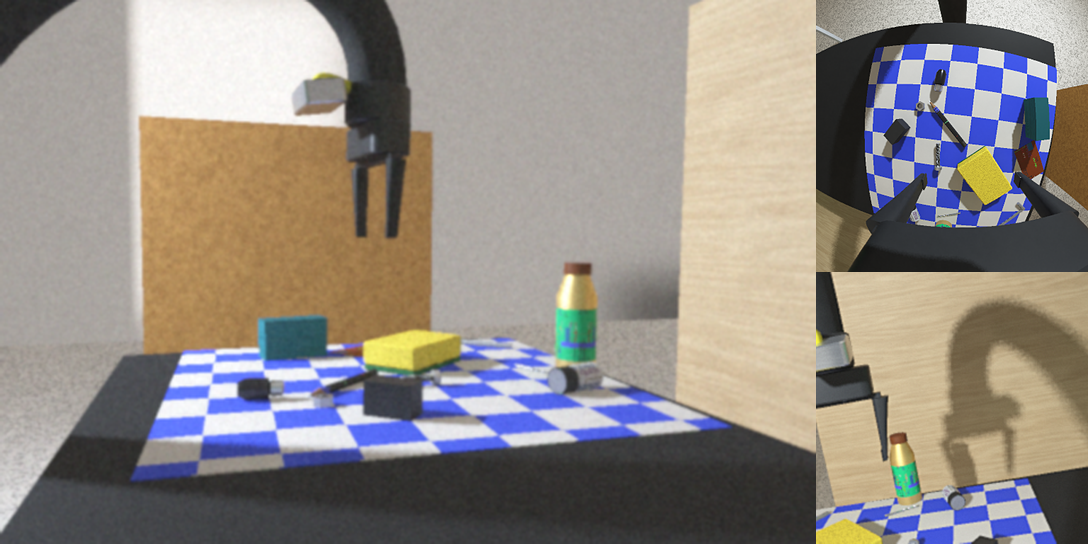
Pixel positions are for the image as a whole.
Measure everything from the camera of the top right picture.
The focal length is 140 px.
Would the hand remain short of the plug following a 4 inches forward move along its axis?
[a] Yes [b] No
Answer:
a
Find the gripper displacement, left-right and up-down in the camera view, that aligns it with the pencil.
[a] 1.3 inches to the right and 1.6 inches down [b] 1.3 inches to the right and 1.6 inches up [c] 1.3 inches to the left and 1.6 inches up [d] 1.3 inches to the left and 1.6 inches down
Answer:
c
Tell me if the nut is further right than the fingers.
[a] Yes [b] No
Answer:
b
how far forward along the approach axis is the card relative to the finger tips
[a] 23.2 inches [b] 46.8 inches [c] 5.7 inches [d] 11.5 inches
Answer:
c
